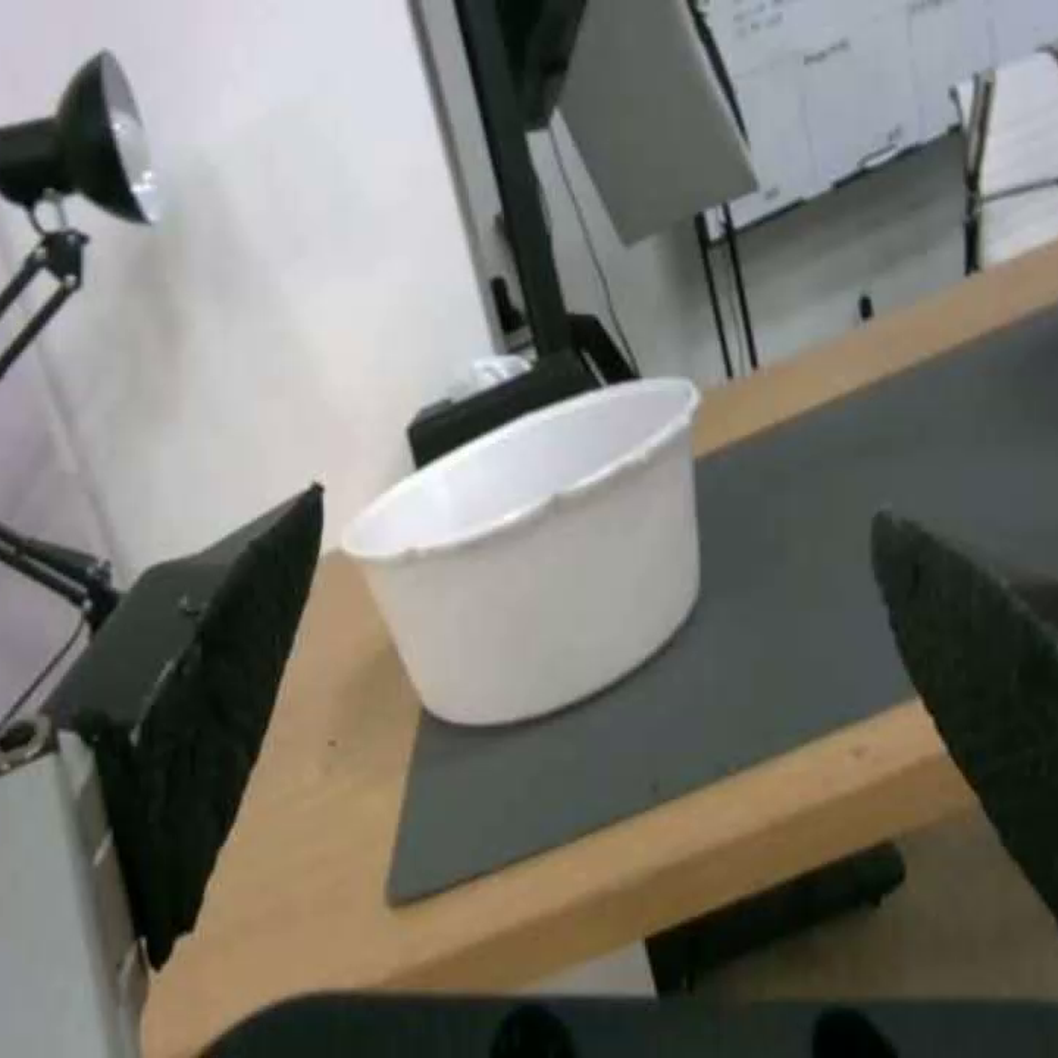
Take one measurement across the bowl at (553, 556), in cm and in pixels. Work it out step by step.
Real span ~ 18.4 cm
Opposite edges: (392, 639), (693, 486)
Span in the image = sqrt((693 - 392)**2 + (639 - 486)**2) = 338 px
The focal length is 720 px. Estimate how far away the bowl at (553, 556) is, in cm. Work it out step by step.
Distance = focal length * real span / span in the image = 720 * 18.4 / 338 = 39.2 cm
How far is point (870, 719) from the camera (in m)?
0.304
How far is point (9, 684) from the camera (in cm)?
90.6
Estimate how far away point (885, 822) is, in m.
0.286
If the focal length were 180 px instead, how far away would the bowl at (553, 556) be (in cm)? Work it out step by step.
Distance = focal length * real span / span in the image = 180 * 18.4 / 338 = 9.8 cm
